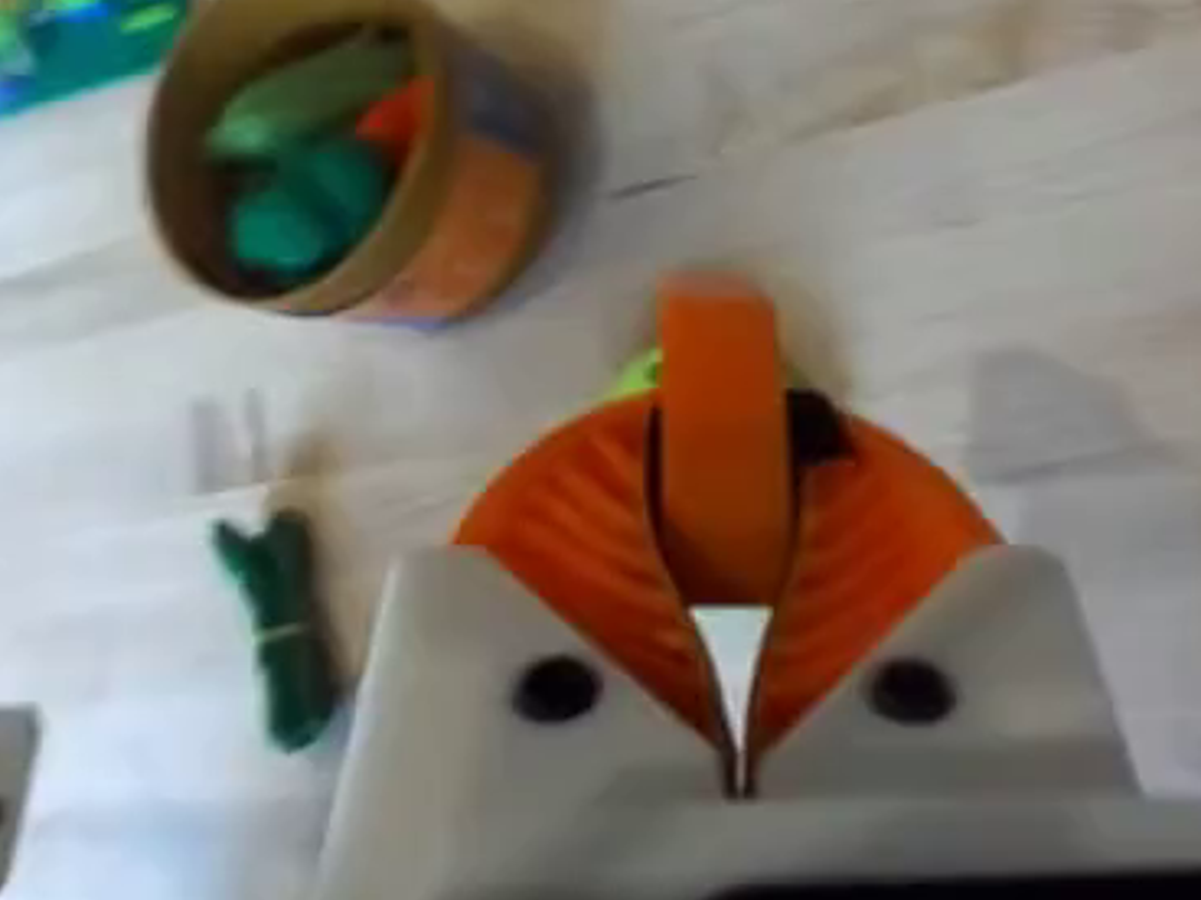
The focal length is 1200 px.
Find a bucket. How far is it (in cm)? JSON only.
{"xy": [438, 259], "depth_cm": 44.3}
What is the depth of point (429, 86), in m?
0.408
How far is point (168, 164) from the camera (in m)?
0.451
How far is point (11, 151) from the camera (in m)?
0.627
